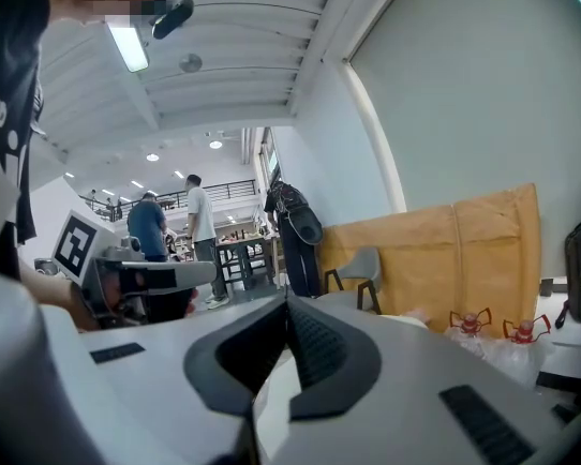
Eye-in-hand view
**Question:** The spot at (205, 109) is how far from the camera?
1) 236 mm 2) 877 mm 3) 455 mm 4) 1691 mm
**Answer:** 4

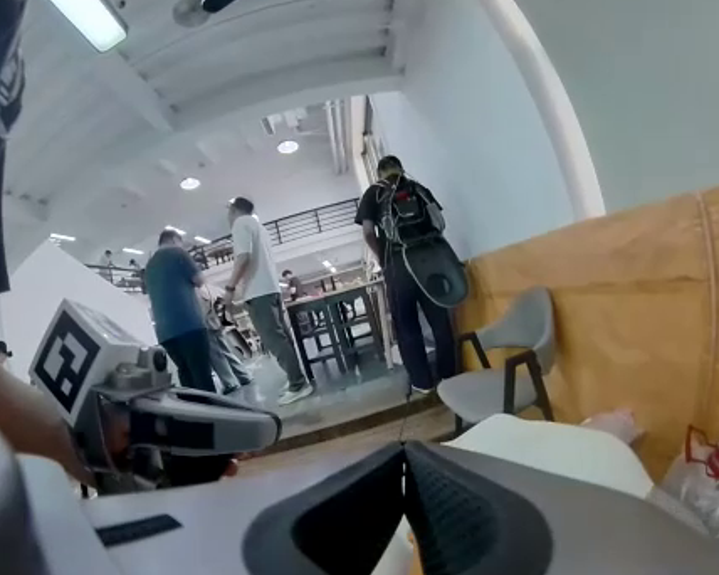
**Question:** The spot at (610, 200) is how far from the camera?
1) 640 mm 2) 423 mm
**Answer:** 1

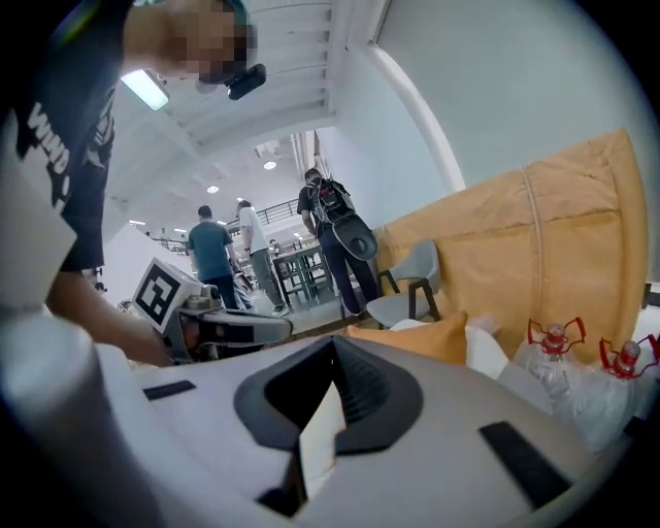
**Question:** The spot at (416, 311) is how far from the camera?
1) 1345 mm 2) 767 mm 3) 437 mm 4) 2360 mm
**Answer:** 2

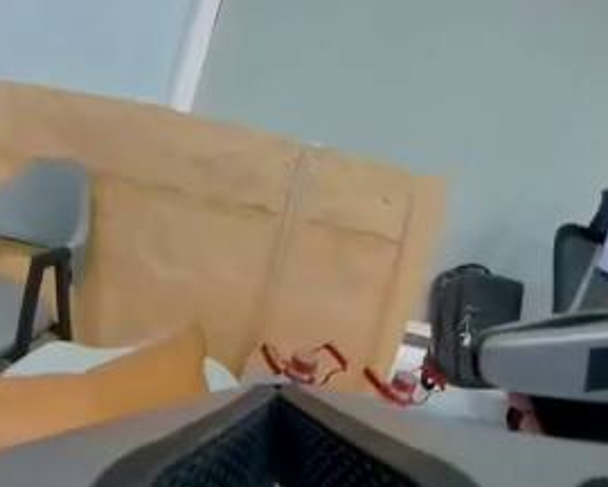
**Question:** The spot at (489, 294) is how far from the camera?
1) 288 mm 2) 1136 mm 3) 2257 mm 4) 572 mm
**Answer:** 2

